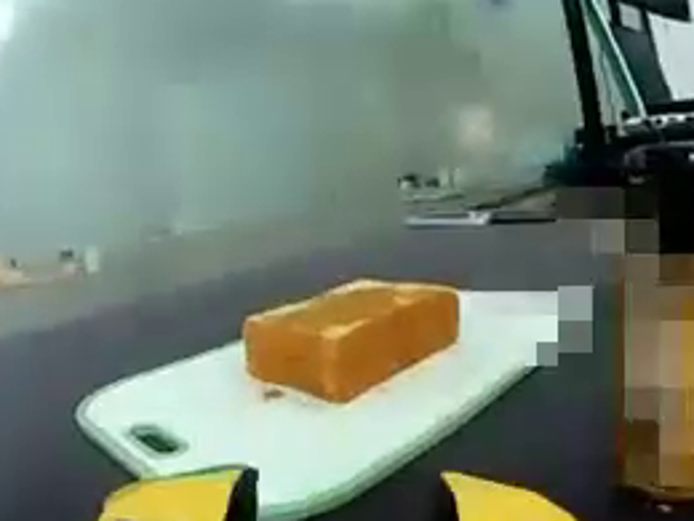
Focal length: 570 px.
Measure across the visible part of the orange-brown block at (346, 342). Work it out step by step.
True span ≈ 12.9 cm
Endpoints: (249, 376), (459, 304)
Span in the image = √((459 − 249)² + (376 − 304)²) = 222 px
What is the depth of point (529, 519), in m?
0.086
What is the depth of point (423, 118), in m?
1.180
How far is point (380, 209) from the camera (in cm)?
107.3
